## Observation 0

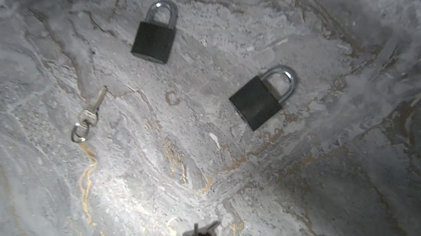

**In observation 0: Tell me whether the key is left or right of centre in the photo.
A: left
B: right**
A

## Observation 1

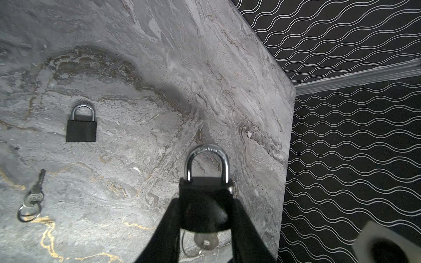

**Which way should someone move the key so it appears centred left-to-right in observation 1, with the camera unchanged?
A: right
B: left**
A

